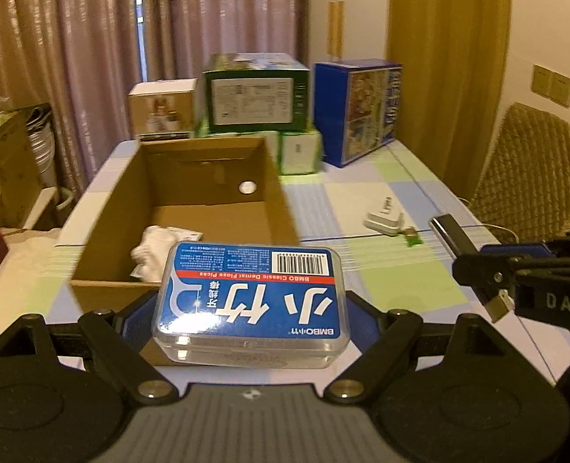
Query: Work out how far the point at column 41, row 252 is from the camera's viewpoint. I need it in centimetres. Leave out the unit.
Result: 81.3
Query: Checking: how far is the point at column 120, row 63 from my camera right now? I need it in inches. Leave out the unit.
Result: 51.7
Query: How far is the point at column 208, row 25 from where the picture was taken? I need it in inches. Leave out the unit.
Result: 51.8
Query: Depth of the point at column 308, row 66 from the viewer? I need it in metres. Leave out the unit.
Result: 1.501
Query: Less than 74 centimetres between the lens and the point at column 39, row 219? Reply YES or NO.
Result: NO
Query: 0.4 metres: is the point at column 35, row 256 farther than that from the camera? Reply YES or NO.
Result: YES
